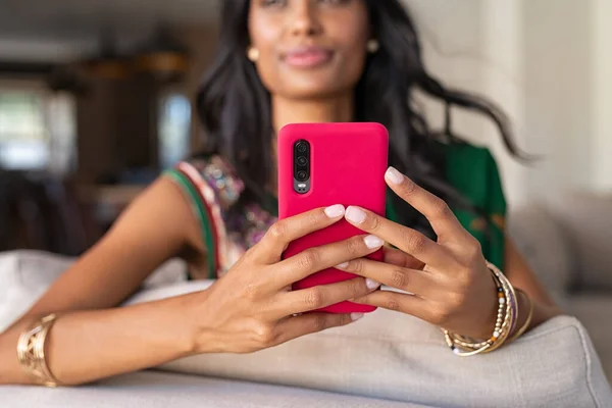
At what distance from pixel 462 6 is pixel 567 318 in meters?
3.79

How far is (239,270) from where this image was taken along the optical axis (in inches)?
26.3

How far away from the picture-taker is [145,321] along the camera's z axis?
77 cm

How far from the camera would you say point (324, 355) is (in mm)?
747

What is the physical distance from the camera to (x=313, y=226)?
63cm

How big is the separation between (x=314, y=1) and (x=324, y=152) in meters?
0.58

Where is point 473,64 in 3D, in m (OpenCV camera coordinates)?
(1.00, -0.83, 4.26)

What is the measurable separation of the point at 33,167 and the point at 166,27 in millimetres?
3538

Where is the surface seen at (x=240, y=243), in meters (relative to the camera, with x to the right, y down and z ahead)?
(-0.11, 0.06, 1.18)

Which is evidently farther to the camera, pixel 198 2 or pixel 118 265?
pixel 198 2

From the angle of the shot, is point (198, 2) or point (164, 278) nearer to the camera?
point (164, 278)

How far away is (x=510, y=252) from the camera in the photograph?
123cm

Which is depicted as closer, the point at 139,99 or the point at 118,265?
the point at 118,265

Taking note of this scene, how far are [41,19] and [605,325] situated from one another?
763 cm

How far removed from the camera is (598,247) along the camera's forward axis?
265 cm

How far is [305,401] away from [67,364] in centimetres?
28

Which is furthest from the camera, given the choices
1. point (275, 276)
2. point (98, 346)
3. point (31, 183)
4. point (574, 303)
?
point (31, 183)

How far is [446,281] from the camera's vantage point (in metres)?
0.67

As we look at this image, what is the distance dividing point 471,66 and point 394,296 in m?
3.79

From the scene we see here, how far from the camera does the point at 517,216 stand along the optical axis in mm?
2336

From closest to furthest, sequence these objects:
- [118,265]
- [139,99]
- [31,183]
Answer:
[118,265] < [31,183] < [139,99]

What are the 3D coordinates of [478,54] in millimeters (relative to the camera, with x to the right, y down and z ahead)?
(954, -824, 3951)

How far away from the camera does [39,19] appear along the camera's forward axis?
814 centimetres
